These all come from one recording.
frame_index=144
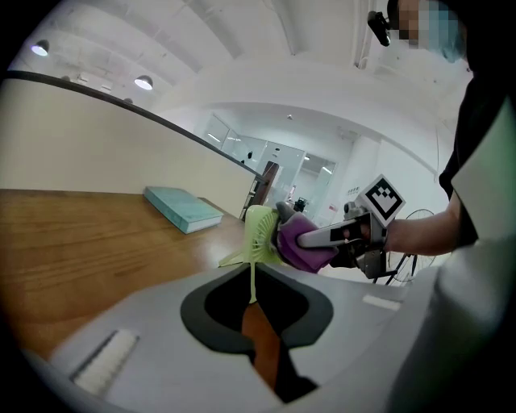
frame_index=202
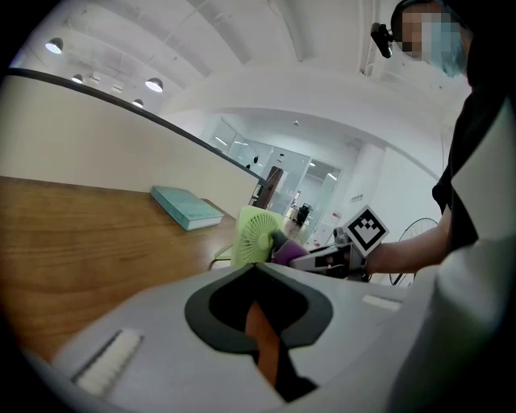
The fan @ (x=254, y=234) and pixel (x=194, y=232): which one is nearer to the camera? The fan @ (x=254, y=234)
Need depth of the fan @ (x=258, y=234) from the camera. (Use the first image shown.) 0.6ft
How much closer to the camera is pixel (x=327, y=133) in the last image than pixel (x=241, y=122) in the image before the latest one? 3.2ft
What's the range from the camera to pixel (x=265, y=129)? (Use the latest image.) 12.2ft
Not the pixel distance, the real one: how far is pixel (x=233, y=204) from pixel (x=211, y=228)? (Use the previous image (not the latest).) 1.9ft
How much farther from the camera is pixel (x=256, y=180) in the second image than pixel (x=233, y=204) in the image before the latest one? 0.5ft
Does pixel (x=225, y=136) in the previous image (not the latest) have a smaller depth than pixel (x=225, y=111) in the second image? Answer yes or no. No
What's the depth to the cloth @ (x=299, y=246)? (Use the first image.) 0.7ft
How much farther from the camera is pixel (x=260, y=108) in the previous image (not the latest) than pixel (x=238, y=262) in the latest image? 5.2ft
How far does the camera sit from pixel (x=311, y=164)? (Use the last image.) 11.3ft
